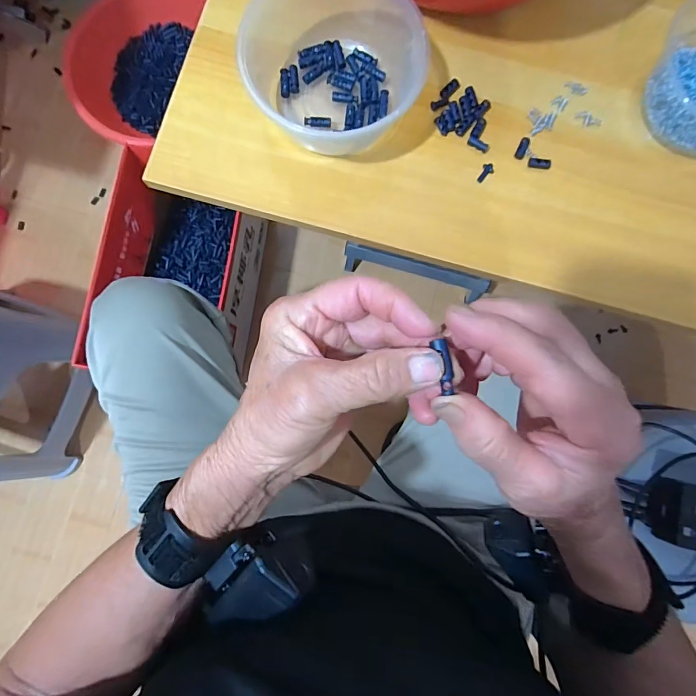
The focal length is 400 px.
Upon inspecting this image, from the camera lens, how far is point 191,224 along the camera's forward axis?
81.3cm

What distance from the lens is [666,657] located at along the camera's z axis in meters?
0.247

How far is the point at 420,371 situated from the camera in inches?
6.90

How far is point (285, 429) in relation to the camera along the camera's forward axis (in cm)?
17.7

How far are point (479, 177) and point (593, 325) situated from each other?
2.183ft

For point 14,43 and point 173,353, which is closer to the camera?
point 173,353

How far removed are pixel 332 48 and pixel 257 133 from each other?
0.331ft

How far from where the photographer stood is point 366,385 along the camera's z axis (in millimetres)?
170

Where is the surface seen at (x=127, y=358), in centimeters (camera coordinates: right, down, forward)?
(-20.2, 0.9, 37.4)

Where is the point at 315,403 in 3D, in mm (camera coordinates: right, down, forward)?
(-13, 23, 170)

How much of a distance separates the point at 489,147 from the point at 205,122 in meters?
0.256

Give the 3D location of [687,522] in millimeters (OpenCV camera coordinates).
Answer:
(406, 208, 485)

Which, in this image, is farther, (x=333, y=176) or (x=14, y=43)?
(x=14, y=43)

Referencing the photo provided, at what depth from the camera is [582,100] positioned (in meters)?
0.365

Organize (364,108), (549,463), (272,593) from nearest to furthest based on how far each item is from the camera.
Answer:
(549,463) < (272,593) < (364,108)

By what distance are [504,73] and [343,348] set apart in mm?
334

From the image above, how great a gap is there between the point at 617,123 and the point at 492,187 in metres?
0.140

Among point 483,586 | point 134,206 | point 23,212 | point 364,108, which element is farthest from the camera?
point 23,212

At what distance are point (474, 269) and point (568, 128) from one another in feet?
0.525

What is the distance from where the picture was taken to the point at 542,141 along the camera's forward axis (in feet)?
1.186

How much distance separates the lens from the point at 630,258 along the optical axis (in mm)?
362

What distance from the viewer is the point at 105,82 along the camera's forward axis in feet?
2.797

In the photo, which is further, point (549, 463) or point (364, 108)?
point (364, 108)
